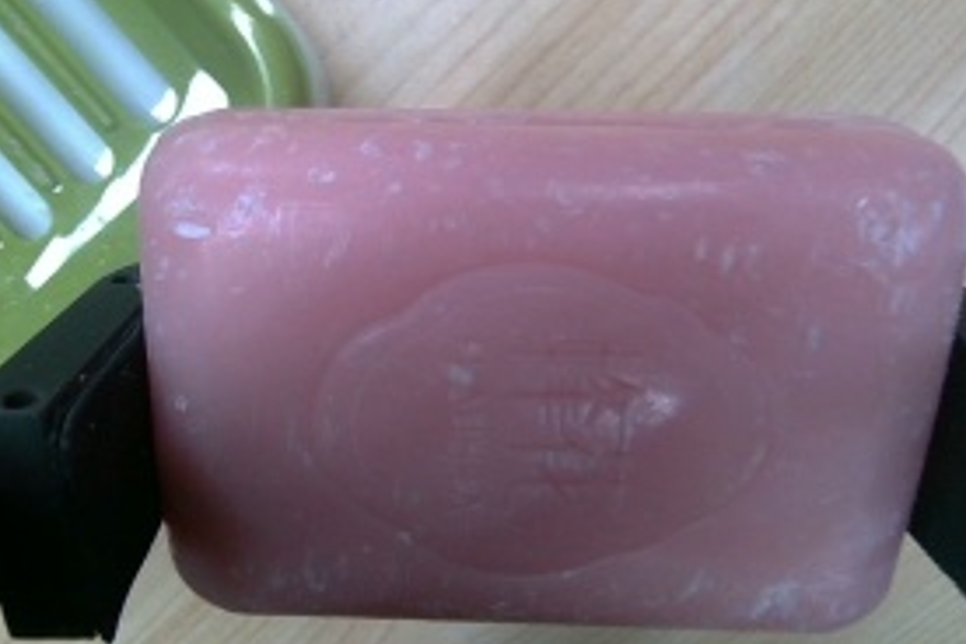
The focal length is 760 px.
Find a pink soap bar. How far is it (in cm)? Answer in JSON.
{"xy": [551, 344], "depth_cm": 6.5}
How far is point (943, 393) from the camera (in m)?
0.07
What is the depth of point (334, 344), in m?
0.07
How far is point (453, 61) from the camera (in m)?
0.15
